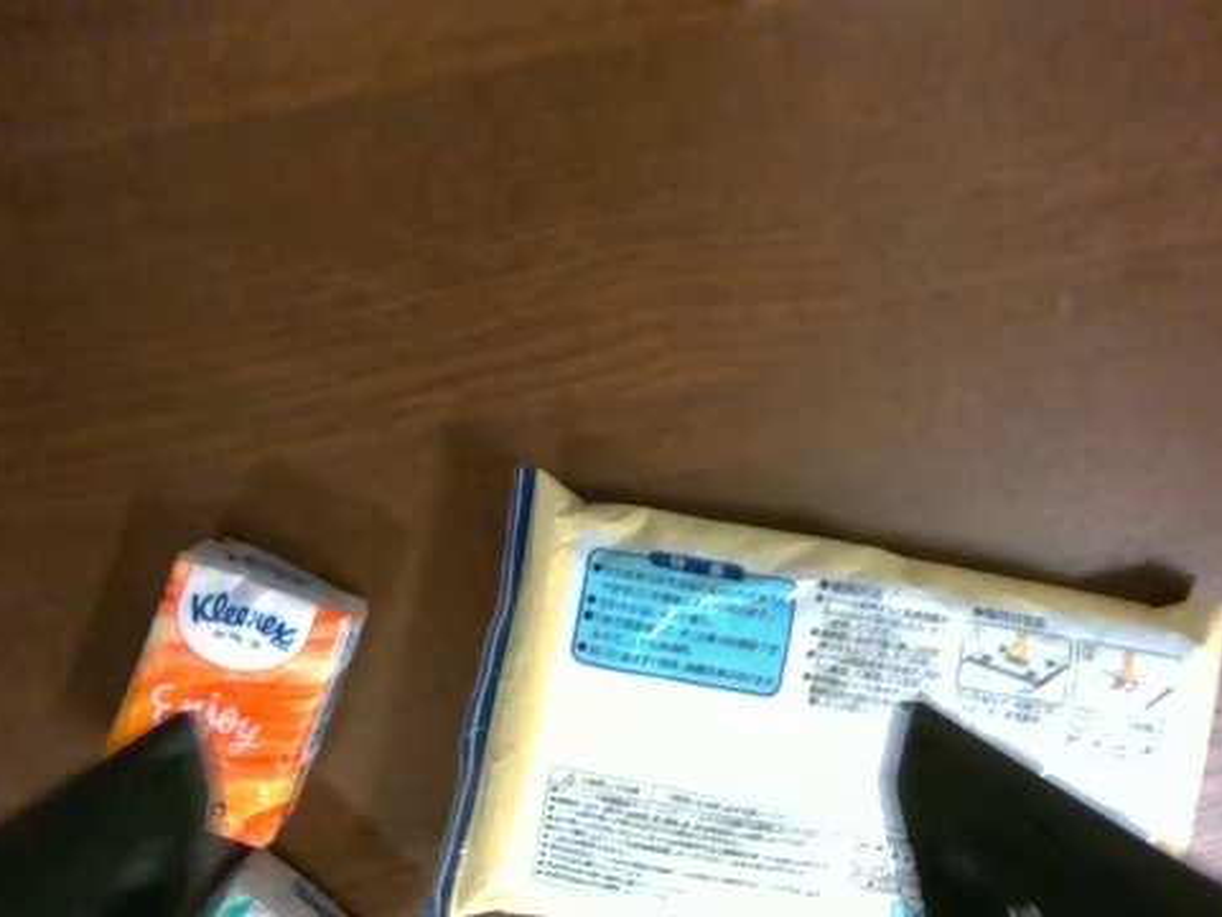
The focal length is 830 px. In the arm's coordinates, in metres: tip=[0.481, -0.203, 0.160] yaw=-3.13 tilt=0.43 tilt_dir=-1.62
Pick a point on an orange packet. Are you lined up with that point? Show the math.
Orange packet: at (253, 638)
Going straight down, the gripper lands at: (539, 568)
Offset right in the image ≈ -0.078 m
Offset up in the image ≈ -0.020 m
Image right, in the arm's axes = (cos(yaw), sin(yaw)) = (cos(-3.13), sin(-3.13)) = (-1.000, -0.012)
Image up, in the arm's axes = (-sin(yaw), cos(yaw)) = (0.012, -1.000)
Move = offset right · image right + offset up · image up = -0.078 · (-1.000, -0.012) + (-0.020) · (0.012, -1.000) = (0.078, 0.021) m
Target = tip + move = (0.481, -0.203) + (0.078, 0.021) = (0.559, -0.182) m
Length of the move = √(0.078² + 0.021²) = 0.081 m
Lined up (within 0.02 m)? 0.081 ≥ 0.02, so no
